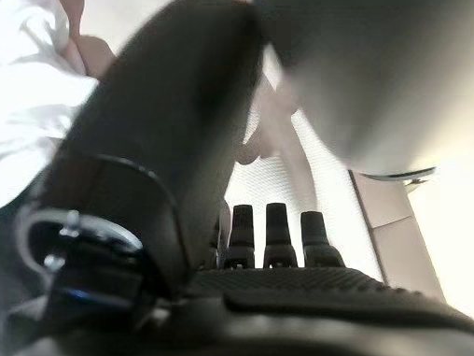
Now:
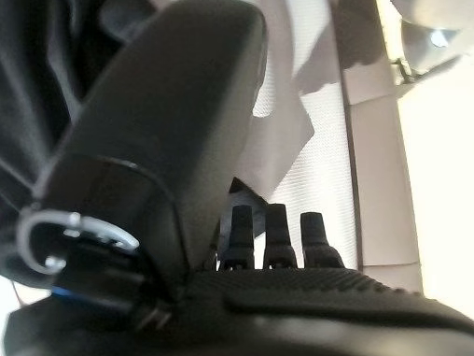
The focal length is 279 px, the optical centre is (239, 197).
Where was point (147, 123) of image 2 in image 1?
on the gripper
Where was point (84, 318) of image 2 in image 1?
on the gripper
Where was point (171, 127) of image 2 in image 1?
on the gripper
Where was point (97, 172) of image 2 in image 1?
on the gripper
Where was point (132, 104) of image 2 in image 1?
on the gripper
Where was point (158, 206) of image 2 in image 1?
on the gripper
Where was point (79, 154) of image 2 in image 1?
on the gripper
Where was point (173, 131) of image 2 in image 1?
on the gripper
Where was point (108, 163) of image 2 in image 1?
on the gripper
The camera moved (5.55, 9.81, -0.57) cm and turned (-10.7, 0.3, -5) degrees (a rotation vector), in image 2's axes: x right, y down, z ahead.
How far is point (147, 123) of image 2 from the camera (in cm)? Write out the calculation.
In image 1: it moves with the camera, so can't triangulate
Depth by eye ≈ 5.8 cm
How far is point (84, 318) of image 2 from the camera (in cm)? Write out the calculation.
In image 1: it moves with the camera, so can't triangulate
Depth by eye ≈ 4.9 cm
